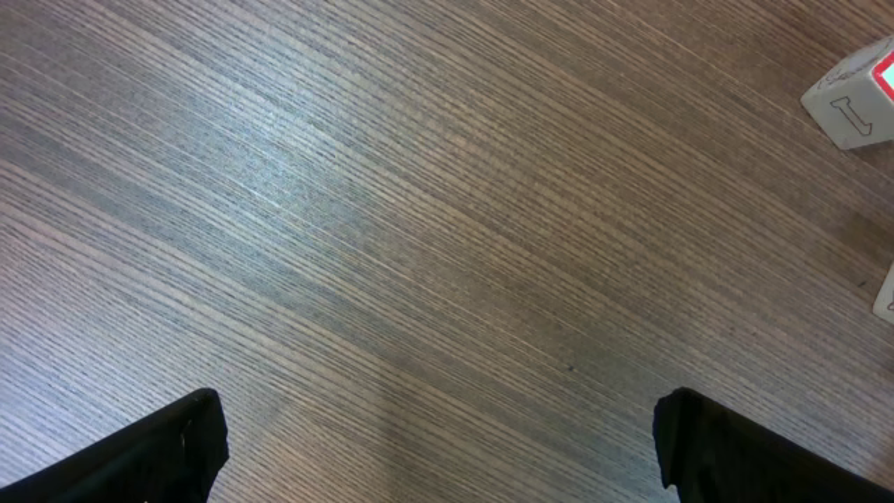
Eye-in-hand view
(1) to reach the white cube at (848, 102) the gripper should move how much each direction in its frame
Roughly is fine. Spell it out.
Solution: Right by sixteen centimetres, then up by five centimetres, then forward by eleven centimetres
